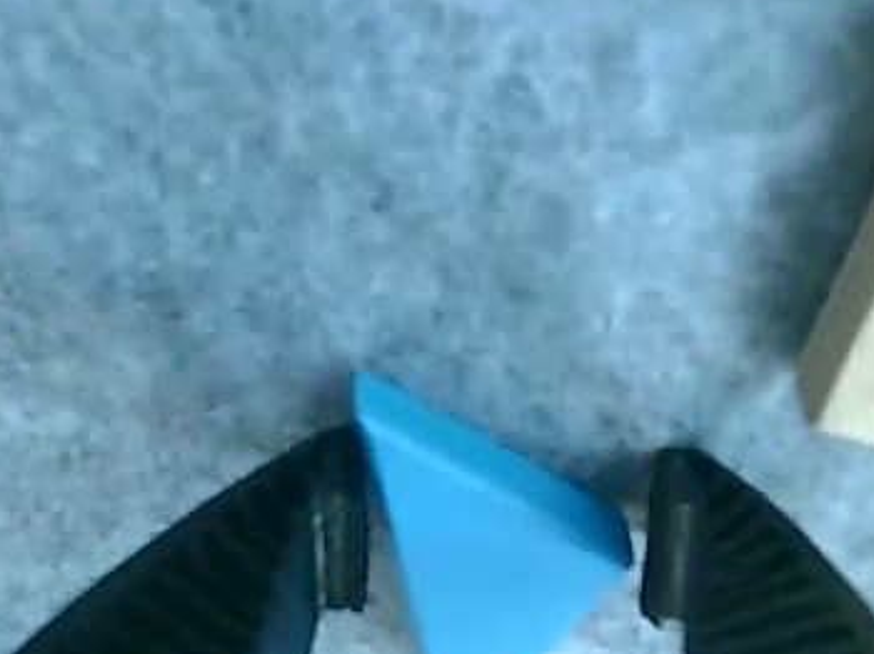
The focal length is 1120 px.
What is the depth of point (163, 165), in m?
0.101
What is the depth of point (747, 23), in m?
0.087
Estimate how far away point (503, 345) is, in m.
0.106
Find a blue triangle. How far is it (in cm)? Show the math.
Position in the image: (485, 565)
Edges: (397, 558), (609, 499)
Size in the image = √((609 - 397)² + (558 - 499)²) = 220 px
Physical size ≈ 2.2 cm
Depth = focal length · physical size / size in the image = 1120 · 2.2 / 220 = 11.2 cm
